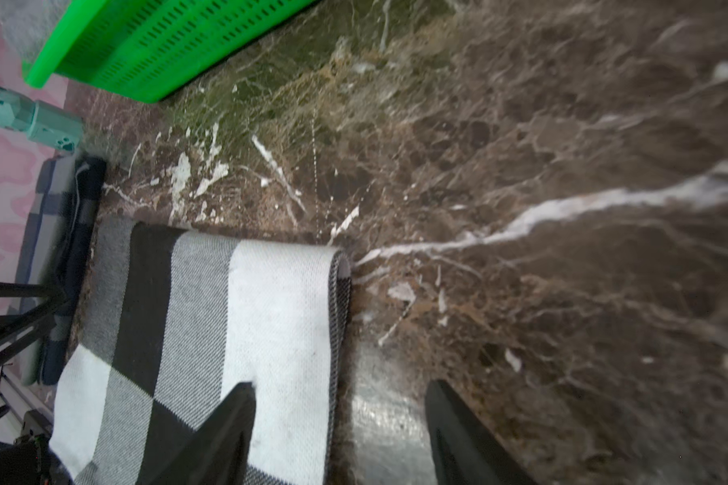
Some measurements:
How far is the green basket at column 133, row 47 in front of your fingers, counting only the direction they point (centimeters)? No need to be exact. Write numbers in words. Twenty centimetres.
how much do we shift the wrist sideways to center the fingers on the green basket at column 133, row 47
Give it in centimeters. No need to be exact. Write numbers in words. Left by seventeen centimetres.
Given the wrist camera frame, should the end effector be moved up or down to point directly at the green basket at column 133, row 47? Up.
